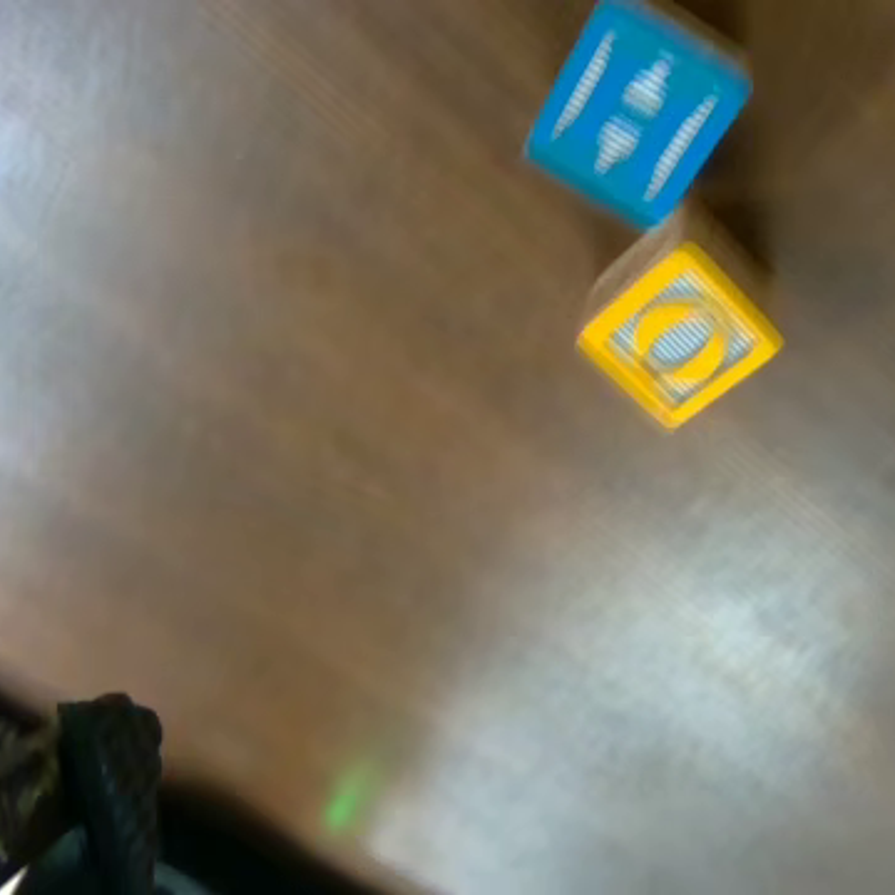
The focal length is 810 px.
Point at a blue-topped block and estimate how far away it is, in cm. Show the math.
Position in the image: (650, 88)
Edge pixels: (567, 65), (706, 157)
Size in pixels = sqrt((706 - 567)^2 + (157 - 65)^2) = 167 px
Real size ≈ 2.9 cm
Distance = focal length * real size / size in pixels = 810 * 2.9 / 167 = 14.1 cm
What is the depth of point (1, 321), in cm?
22.9
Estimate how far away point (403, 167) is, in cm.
18.5
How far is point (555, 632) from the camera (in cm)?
26.2
